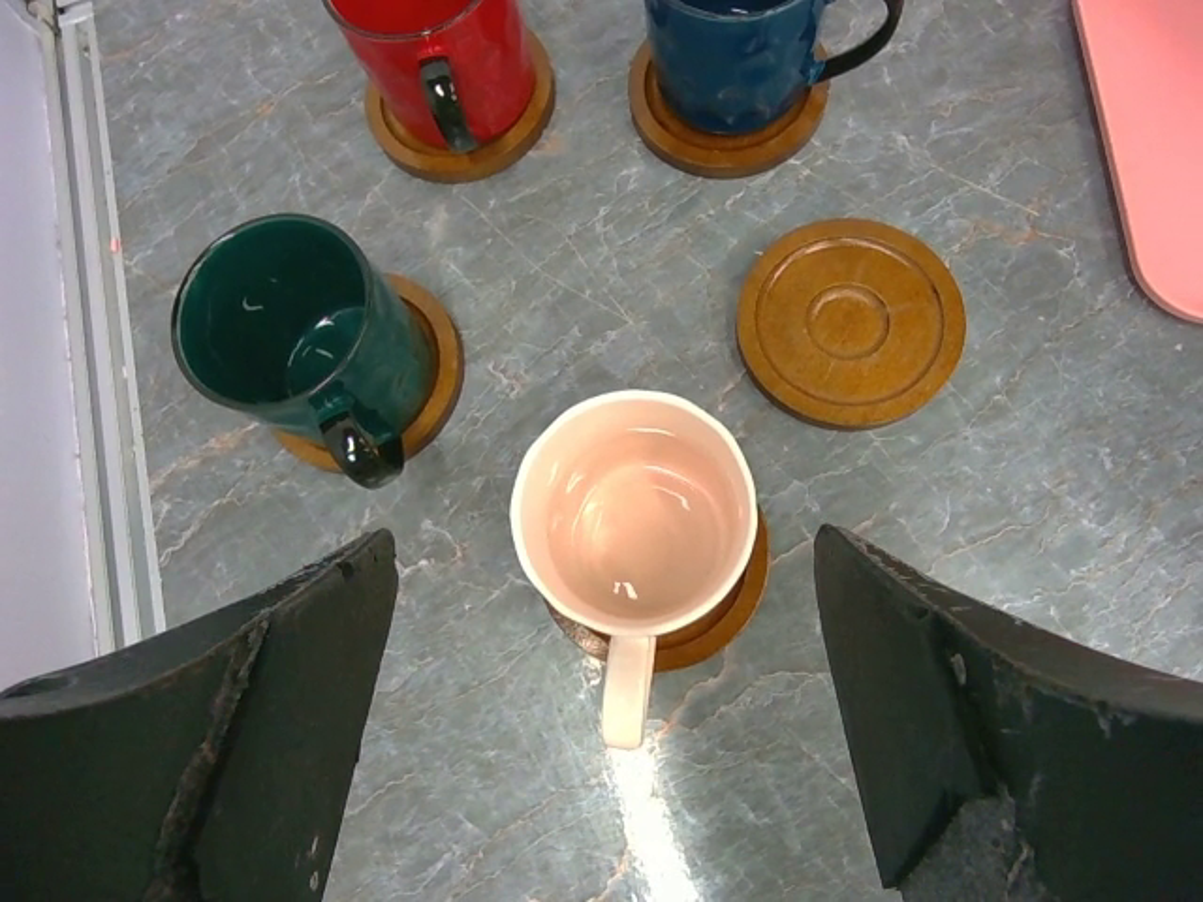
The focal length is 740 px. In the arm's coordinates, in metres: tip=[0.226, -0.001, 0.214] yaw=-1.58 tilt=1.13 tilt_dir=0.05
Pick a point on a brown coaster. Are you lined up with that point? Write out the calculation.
Brown coaster: pixel (850, 318)
Where the gripper would land if lowered vertically: (665, 608)
Error right in the picture ≈ 0.095 m
Error up in the picture ≈ 0.140 m
Picture right, in the arm's axes = (cos(yaw), sin(yaw)) = (cos(-1.58), sin(-1.58)) = (-0.009, -1.000)
Picture up, in the arm's axes = (-sin(yaw), cos(yaw)) = (1.000, -0.009)
Move = error right * picture right + error up * picture up = 0.095 * (-0.009, -1.000) + 0.140 * (1.000, -0.009) = (0.139, -0.096) m
New position = tip + move = (0.226, -0.001) + (0.139, -0.096) = (0.365, -0.097) m
Distance to move = sqrt(0.139^2 + (-0.096)^2) = 0.169 m
Lined up (within 0.02 m)? 0.169 >= 0.02, so no
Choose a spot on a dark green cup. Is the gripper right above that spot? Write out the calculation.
Dark green cup: pixel (294, 333)
Where the gripper would land if lowered vertically: (665, 608)
Error right in the picture ≈ -0.184 m
Error up in the picture ≈ 0.138 m
Picture right, in the arm's axes = (cos(yaw), sin(yaw)) = (cos(-1.58), sin(-1.58)) = (-0.009, -1.000)
Picture up, in the arm's axes = (-sin(yaw), cos(yaw)) = (1.000, -0.009)
Move = error right * picture right + error up * picture up = -0.184 * (-0.009, -1.000) + 0.138 * (1.000, -0.009) = (0.140, 0.183) m
New position = tip + move = (0.226, -0.001) + (0.140, 0.183) = (0.366, 0.182) m
Distance to move = sqrt(0.140^2 + 0.183^2) = 0.230 m
Lined up (within 0.02 m)? 0.230 >= 0.02, so no
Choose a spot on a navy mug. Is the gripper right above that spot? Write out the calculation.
Navy mug: pixel (737, 64)
Where the gripper would land if lowered vertically: (665, 608)
Error right in the picture ≈ 0.044 m
Error up in the picture ≈ 0.242 m
Picture right, in the arm's axes = (cos(yaw), sin(yaw)) = (cos(-1.58), sin(-1.58)) = (-0.009, -1.000)
Picture up, in the arm's axes = (-sin(yaw), cos(yaw)) = (1.000, -0.009)
Move = error right * picture right + error up * picture up = 0.044 * (-0.009, -1.000) + 0.242 * (1.000, -0.009) = (0.242, -0.046) m
New position = tip + move = (0.226, -0.001) + (0.242, -0.046) = (0.468, -0.047) m
Distance to move = sqrt(0.242^2 + (-0.046)^2) = 0.246 m
Lined up (within 0.02 m)? 0.246 >= 0.02, so no
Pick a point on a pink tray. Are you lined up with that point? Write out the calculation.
Pink tray: pixel (1141, 46)
Where the gripper would land if lowered vertically: (665, 608)
Error right in the picture ≈ 0.257 m
Error up in the picture ≈ 0.286 m
Picture right, in the arm's axes = (cos(yaw), sin(yaw)) = (cos(-1.58), sin(-1.58)) = (-0.009, -1.000)
Picture up, in the arm's axes = (-sin(yaw), cos(yaw)) = (1.000, -0.009)
Move = error right * picture right + error up * picture up = 0.257 * (-0.009, -1.000) + 0.286 * (1.000, -0.009) = (0.284, -0.260) m
New position = tip + move = (0.226, -0.001) + (0.284, -0.260) = (0.510, -0.261) m
Distance to move = sqrt(0.284^2 + (-0.260)^2) = 0.385 m
Lined up (within 0.02 m)? 0.385 >= 0.02, so no
